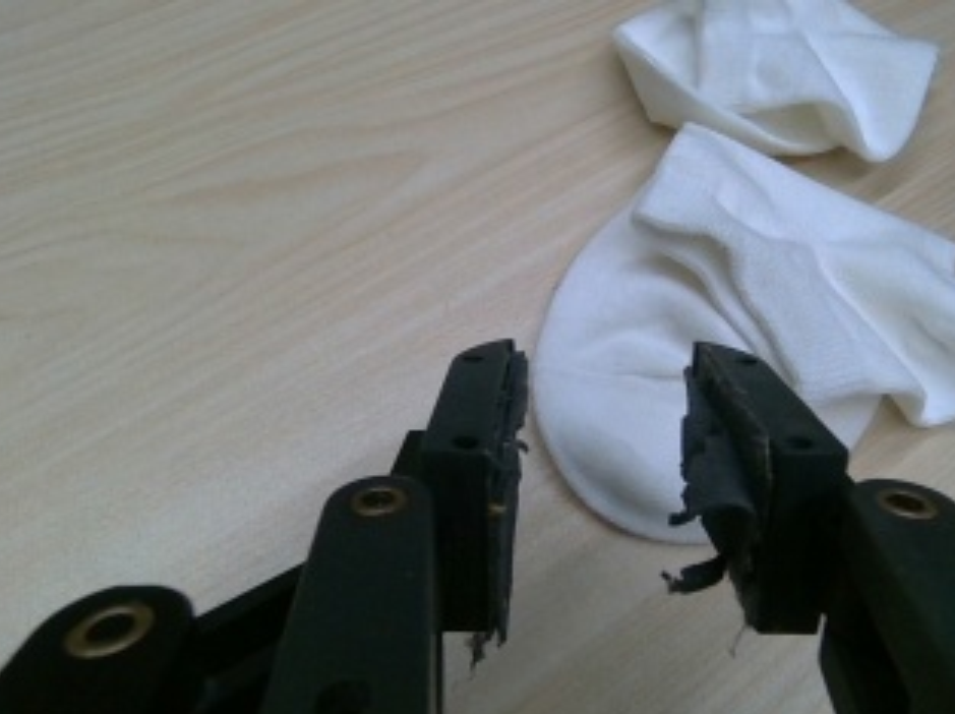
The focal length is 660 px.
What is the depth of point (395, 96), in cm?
20.2
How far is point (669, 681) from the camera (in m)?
0.121
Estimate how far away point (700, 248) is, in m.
0.161
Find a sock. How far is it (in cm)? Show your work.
Pixel: (785, 71)
Opposite edges: (627, 66), (926, 85)
Span in the image = √((926 − 627)² + (85 − 66)²) = 300 px
True span ≈ 8.8 cm
Depth = focal length × true span / span in the image = 660 × 8.8 / 300 = 19.4 cm
